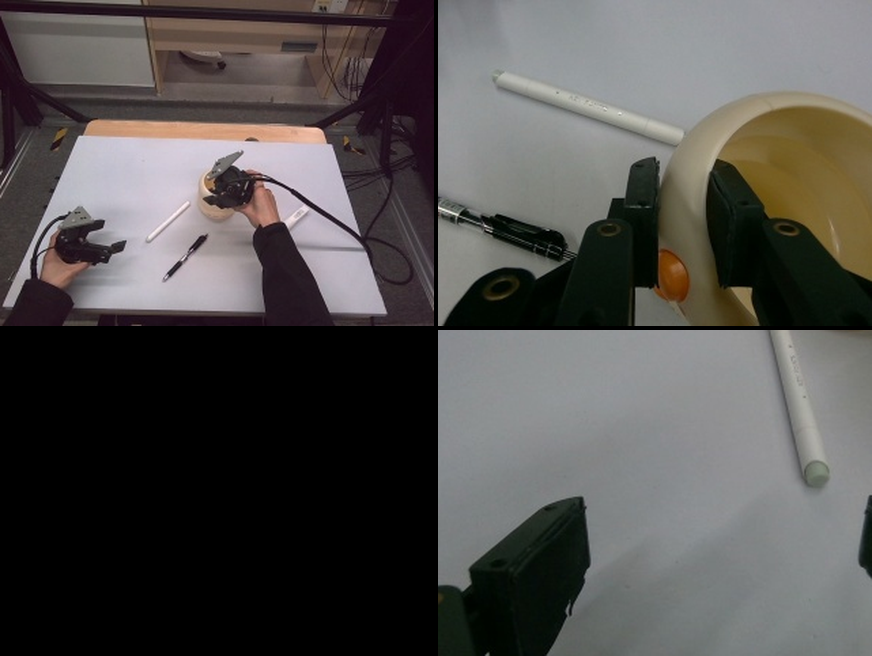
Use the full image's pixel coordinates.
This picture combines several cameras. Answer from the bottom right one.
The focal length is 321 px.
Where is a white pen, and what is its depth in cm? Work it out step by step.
Location: (799, 404)
Edge pixels: (785, 403), (808, 398)
Span in the image = √((808 - 785)² + (403 - 398)²) = 24 px
Actual span ≈ 1.2 cm
Distance from the camera = focal length × actual span / span in the image = 321 × 1.2 / 24 = 16.1 cm
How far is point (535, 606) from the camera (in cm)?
6.3
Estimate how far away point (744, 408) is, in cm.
18.2
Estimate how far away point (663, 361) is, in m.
0.20
